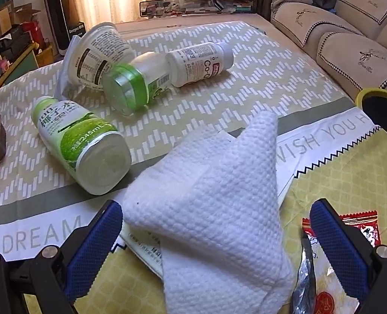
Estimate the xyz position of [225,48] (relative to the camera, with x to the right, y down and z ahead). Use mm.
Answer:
(39, -140, 273)

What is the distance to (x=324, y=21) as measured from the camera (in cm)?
123.4

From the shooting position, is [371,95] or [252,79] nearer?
[252,79]

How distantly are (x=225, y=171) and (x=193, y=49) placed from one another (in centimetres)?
19.7

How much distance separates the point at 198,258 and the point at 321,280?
0.292 feet

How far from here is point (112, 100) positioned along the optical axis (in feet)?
0.81

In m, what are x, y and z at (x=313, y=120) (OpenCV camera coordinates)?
(0.140, -0.041, 0.241)

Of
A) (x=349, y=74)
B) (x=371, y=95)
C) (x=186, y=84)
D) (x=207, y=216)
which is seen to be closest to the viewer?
(x=207, y=216)

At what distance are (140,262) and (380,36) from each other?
1991mm

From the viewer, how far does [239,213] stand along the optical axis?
111mm

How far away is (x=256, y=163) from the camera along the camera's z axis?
119 millimetres

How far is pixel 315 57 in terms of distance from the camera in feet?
4.31

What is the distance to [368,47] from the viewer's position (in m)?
0.95

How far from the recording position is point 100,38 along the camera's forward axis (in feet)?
0.74

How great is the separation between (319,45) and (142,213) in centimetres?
159.4

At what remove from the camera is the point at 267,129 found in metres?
0.13

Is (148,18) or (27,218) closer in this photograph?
(27,218)
